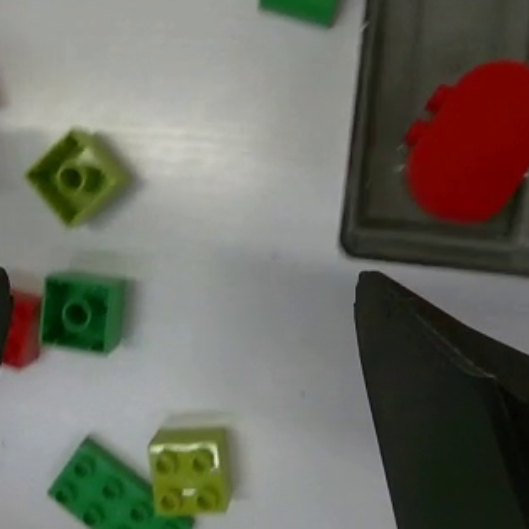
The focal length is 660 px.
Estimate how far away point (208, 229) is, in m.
0.30
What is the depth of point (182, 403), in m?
0.30
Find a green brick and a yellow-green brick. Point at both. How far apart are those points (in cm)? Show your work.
Green brick: at (95, 487), depth ≈ 30.3 cm
Yellow-green brick: at (187, 457), depth ≈ 28.3 cm
Difference across the image ≈ 4.8 cm
Depth difference = 30.3 - 28.3 = 2.0 cm
Distance = √(difference across the image² + depth difference²) = √(4.8² + 2.0²) = 5.2 cm
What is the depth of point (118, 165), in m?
0.30
